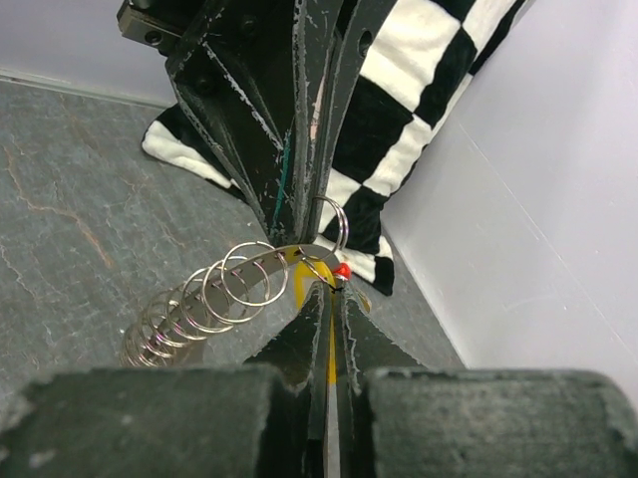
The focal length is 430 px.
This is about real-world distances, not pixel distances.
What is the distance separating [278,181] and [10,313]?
1.257 ft

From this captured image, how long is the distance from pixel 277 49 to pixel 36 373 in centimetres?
38.5

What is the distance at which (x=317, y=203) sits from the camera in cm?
15.5

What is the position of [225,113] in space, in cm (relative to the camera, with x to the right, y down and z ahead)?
(-3.6, -4.9, 16.8)

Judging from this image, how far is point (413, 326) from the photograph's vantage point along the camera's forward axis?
0.740 m

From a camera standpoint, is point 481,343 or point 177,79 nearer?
point 177,79

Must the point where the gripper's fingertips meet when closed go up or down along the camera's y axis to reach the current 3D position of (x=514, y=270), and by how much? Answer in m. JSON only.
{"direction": "down", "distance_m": 0.036}

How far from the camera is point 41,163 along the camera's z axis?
0.523 meters

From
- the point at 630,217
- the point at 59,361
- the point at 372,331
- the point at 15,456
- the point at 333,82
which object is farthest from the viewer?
the point at 630,217

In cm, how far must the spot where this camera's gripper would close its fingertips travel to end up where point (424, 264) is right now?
72.8

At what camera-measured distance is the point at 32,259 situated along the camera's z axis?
45.0 centimetres

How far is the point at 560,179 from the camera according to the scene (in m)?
0.666

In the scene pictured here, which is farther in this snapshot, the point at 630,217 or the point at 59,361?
the point at 630,217

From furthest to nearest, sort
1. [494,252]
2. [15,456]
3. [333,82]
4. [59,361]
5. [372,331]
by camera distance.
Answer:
[494,252] > [59,361] > [333,82] > [372,331] > [15,456]

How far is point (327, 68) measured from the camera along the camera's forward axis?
0.146m

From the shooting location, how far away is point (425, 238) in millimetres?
845

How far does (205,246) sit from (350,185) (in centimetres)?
23.0

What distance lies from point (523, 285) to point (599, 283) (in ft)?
0.371

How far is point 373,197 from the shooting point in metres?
0.685

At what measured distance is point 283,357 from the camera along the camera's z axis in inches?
3.23

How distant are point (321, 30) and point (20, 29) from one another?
659 millimetres

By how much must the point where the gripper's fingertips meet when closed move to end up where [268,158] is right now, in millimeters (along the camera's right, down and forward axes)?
(-23, -46, 8)

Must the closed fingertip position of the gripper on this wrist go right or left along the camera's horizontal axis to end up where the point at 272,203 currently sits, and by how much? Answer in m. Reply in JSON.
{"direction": "left", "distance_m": 0.022}

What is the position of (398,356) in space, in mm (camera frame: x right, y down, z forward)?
(15, 23, 83)

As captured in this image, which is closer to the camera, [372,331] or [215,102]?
[372,331]

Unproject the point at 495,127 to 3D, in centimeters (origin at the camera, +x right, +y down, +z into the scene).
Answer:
(31.1, -19.5, 74.1)

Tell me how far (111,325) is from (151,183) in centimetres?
22.0
